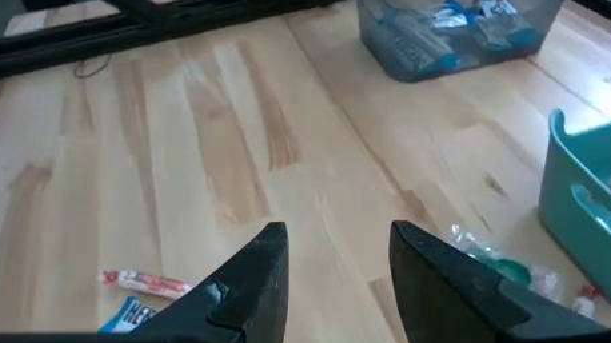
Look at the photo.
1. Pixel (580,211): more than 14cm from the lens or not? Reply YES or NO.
YES
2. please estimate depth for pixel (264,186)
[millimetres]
361
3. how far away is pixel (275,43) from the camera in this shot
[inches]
20.8
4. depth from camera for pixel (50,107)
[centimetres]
47.1
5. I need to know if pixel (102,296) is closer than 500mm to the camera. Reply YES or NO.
YES
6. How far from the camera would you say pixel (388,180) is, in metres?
0.353
